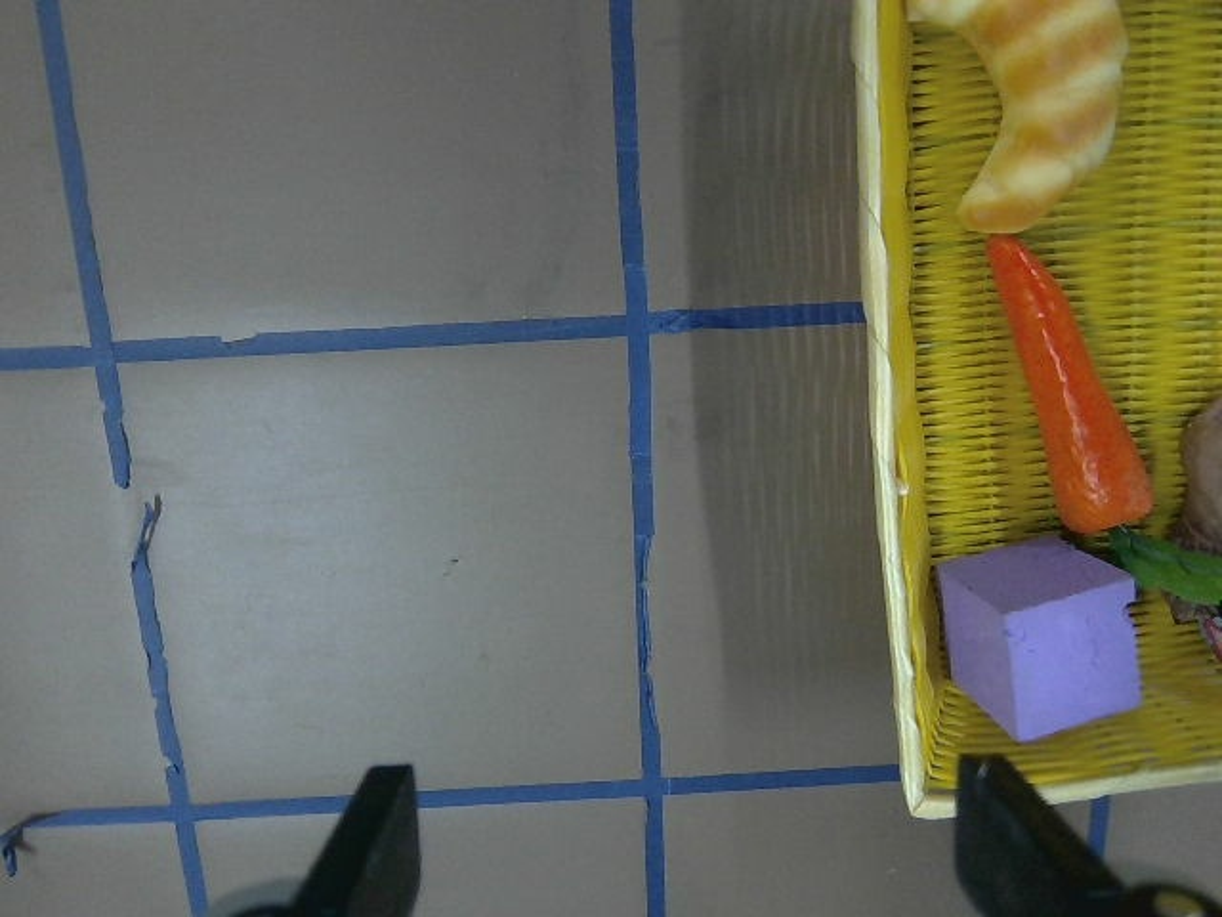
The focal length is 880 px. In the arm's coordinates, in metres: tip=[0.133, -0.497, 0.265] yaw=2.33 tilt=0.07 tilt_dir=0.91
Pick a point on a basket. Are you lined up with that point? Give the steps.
Basket: pixel (1131, 243)
Spot straight below the gripper: (635, 488)
Offset right in the image ≈ 0.225 m
Offset up in the image ≈ 0.111 m
Image right, in the arm's axes = (cos(yaw), sin(yaw)) = (cos(2.33), sin(2.33)) = (-0.688, 0.725)
Image up, in the arm's axes = (-sin(yaw), cos(yaw)) = (-0.725, -0.688)
Move = offset right × image right + offset up × image up = 0.225 × (-0.688, 0.725) + 0.111 × (-0.725, -0.688) = (-0.235, 0.087) m
Target = tip + move = (0.133, -0.497) + (-0.235, 0.087) = (-0.102, -0.410) m
Distance to move = √((-0.235)² + 0.087²) = 0.251 m
Lined up (within 0.02 m)? 0.251 ≥ 0.02, so no
